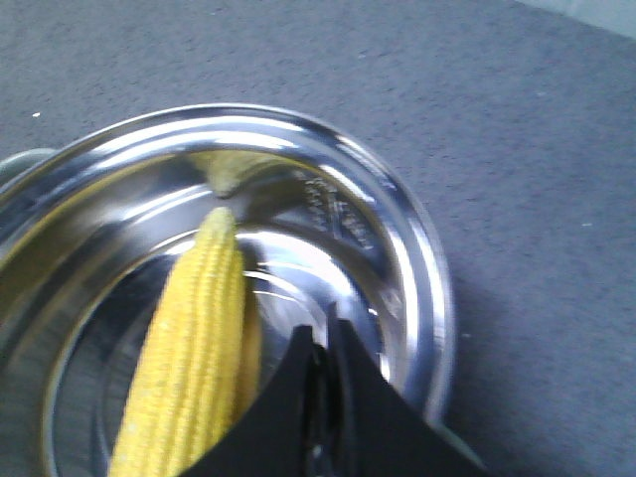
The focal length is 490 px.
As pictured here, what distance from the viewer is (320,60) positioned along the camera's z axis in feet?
1.526

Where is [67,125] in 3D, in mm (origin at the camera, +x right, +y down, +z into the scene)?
(-230, -94, 459)

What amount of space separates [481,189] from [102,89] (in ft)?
1.196

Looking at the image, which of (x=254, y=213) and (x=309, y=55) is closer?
(x=254, y=213)

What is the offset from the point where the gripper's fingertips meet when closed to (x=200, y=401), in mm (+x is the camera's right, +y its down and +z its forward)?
(-52, 42, 93)

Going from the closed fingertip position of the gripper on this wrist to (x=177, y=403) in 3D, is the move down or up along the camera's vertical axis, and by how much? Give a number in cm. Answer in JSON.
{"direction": "down", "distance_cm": 4.2}

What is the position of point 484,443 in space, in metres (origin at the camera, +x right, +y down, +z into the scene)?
(0.095, 0.122, 0.278)

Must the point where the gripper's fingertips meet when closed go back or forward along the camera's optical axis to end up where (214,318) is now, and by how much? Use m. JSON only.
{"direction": "forward", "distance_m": 0.115}

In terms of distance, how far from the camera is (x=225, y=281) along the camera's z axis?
0.813 feet

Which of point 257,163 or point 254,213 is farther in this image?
point 254,213

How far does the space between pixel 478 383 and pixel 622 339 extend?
92 mm

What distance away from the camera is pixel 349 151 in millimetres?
219

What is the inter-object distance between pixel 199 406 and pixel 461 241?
0.712 feet

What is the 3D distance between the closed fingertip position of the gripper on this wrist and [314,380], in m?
0.025

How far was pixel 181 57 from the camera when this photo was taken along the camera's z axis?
1.614 feet

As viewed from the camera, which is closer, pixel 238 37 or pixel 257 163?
pixel 257 163

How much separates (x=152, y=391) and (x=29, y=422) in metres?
0.100

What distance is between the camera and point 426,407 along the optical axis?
0.532 feet

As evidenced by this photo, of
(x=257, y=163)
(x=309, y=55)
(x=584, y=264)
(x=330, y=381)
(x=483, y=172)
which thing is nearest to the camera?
(x=330, y=381)

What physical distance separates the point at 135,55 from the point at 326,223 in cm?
35.6

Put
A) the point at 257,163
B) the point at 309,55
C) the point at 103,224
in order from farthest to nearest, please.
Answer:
the point at 309,55 > the point at 103,224 > the point at 257,163

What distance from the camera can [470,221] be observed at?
0.356m

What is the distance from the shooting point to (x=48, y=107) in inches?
18.72

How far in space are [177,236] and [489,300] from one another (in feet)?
0.668

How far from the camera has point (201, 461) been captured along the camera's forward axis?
0.216 ft

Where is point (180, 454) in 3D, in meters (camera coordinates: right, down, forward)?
(-0.054, 0.090, 0.196)

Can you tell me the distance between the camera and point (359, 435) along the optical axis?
0.071 meters
